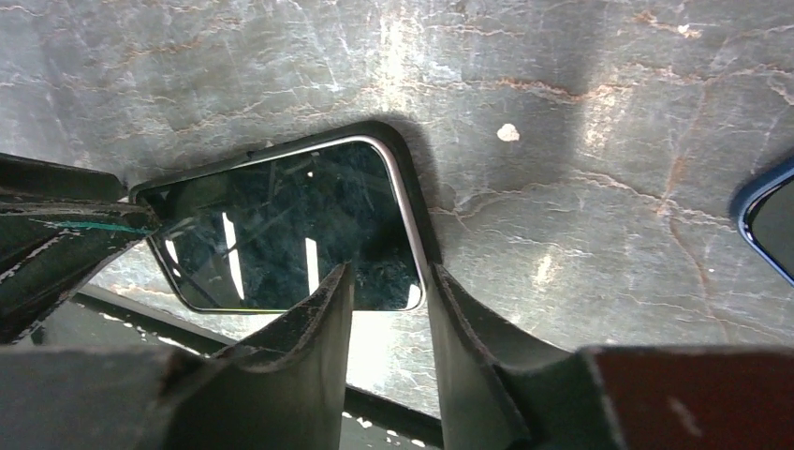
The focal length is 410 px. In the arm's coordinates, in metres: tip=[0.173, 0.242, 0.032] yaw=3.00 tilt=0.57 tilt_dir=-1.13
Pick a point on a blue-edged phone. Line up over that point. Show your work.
Blue-edged phone: at (762, 205)
Where the gripper would land: (399, 259)
Offset right in the picture ≈ 0.111 m
Offset up in the picture ≈ 0.034 m
Picture right, in the arm's axes = (cos(yaw), sin(yaw)) = (cos(3.00), sin(3.00)) = (-0.990, 0.141)
Picture up, in the arm's axes = (-sin(yaw), cos(yaw)) = (-0.141, -0.990)
Move = offset right · picture right + offset up · picture up = 0.111 · (-0.990, 0.141) + 0.034 · (-0.141, -0.990) = (-0.115, -0.018) m
New position = tip + move = (0.173, 0.242) + (-0.115, -0.018) = (0.058, 0.224) m
Length of the move = √((-0.115)² + (-0.018)²) = 0.116 m
Lined up to begin with (within 0.02 m)? 0.116 ≥ 0.02, so no
